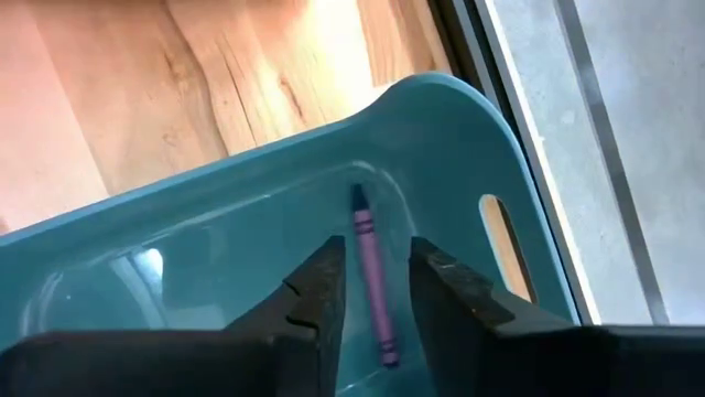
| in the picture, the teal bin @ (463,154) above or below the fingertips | Above. |
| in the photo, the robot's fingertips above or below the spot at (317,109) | Below. |
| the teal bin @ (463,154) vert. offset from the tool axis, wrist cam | 23 mm up. |
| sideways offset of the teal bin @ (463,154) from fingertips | 31 mm to the right. |
